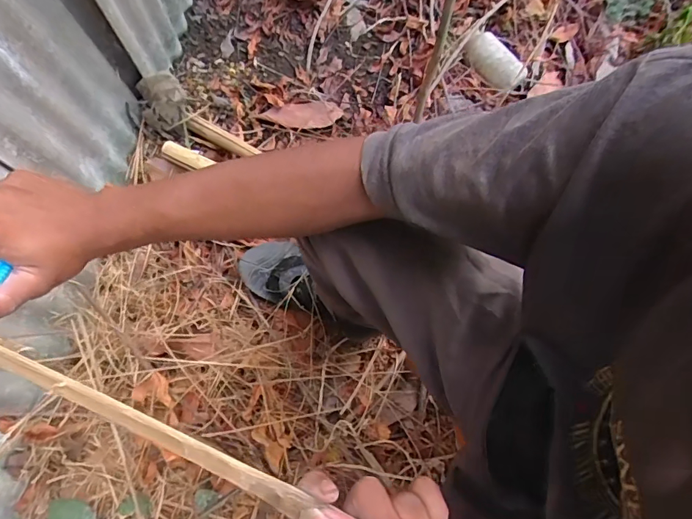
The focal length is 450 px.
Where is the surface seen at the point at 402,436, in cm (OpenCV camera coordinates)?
(9.6, 30.4, 76.4)

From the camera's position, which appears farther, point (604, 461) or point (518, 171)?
point (604, 461)

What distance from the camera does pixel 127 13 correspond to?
0.815 metres

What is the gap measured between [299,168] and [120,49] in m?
0.703

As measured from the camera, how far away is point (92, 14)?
77.5cm

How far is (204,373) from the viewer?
2.509 feet

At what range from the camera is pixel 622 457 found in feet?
0.950

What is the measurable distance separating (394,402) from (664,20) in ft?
3.767

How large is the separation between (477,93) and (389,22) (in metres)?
0.288

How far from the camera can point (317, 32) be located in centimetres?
106.7

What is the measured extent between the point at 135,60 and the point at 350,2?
1.763ft

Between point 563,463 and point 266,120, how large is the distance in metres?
0.834

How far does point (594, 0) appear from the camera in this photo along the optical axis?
107.6 centimetres

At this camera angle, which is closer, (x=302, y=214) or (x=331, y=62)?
(x=302, y=214)

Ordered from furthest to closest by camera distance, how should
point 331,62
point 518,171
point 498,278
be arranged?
1. point 331,62
2. point 498,278
3. point 518,171

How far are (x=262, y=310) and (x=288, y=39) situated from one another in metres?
0.661

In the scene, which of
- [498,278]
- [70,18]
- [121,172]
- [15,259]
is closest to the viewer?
[15,259]

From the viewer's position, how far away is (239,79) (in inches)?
40.16

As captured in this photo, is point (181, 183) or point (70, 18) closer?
point (181, 183)

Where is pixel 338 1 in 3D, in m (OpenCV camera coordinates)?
(-0.019, -0.630, 1.089)

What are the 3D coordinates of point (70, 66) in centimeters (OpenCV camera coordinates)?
(-47.1, -32.9, 76.2)

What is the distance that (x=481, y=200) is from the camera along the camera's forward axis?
0.994 ft

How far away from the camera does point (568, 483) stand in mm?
402
